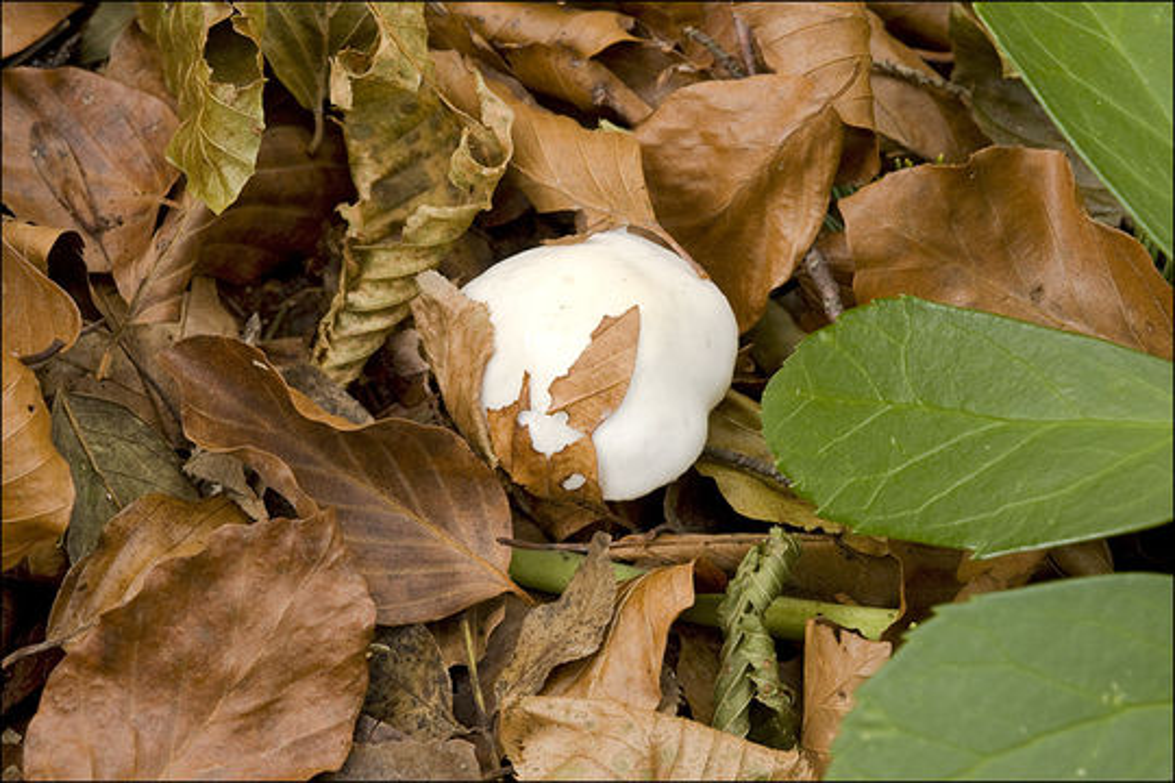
Input: How far is the dry brown leaf near (360, 477) from me, looking through this camera? In centimetres, please. Reply in plain English.
Output: Its depth is about 38.1 centimeters.
Input: How far is pixel (142, 33) from where the picture was taken? In centimetres, please. Reply in plain English.
Output: 44.0 centimeters, roughly.
Input: How much distance lies between the twig near (921, 79) and the dry brown leaf near (360, 477), point to point? In centimetres, please. Reply in plain English.
Output: Just about 15.1 centimeters.
Input: What's the 3D distance the green stem near (706, 605) to the green leaf near (756, 647)? In centimetres, please. Reply in plain English.
Output: Close to 2.1 centimeters.
Input: Report the depth value at the green stem. In centimetres, please. Reply in plain English.
Output: 38.2 centimeters or so.
Input: What's the camera depth reading for the green leaf near (756, 647)? In centimetres, please. Reply in plain English.
Output: 36.4 centimeters, roughly.
